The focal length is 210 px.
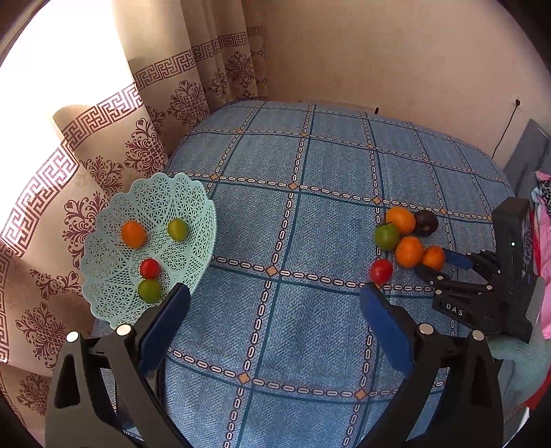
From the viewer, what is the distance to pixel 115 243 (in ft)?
0.840

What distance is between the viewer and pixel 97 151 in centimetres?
28.0

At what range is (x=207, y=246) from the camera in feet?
0.777

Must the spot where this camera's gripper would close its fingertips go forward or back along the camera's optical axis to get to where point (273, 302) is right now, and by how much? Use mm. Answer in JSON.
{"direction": "forward", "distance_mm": 91}

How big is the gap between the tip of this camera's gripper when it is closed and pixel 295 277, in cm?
11.0

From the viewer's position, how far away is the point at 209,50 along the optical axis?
399mm

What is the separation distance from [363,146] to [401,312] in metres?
0.347

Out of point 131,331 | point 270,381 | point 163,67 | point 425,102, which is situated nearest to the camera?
point 131,331

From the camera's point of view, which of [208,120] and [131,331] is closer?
[131,331]

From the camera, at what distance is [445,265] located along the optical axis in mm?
220

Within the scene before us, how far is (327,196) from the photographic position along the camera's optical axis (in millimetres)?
293

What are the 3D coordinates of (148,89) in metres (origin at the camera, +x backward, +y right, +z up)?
(-0.362, -0.296, 0.325)

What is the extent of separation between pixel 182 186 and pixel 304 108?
34.7 centimetres

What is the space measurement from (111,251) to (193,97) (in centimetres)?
38.7

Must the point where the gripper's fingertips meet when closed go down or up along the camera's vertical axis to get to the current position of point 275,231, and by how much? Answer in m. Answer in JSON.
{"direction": "up", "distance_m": 0.028}

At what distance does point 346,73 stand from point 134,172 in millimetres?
995

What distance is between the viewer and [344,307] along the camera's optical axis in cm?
21.6

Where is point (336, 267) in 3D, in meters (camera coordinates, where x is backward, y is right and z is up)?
(-0.239, 0.075, -0.049)

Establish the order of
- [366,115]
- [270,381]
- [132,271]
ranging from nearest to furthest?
1. [270,381]
2. [132,271]
3. [366,115]

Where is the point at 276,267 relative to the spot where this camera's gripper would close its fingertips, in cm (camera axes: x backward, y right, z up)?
(-11.5, 0.5, -1.3)

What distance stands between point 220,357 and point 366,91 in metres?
1.167

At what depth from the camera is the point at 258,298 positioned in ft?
0.744

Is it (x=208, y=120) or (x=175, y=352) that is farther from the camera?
(x=208, y=120)

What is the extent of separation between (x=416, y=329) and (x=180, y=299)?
0.109m

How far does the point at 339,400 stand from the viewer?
16.0 cm

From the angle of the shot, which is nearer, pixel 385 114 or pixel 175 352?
pixel 175 352

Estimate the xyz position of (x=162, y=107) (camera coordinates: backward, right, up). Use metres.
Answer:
(-0.419, -0.279, 0.297)
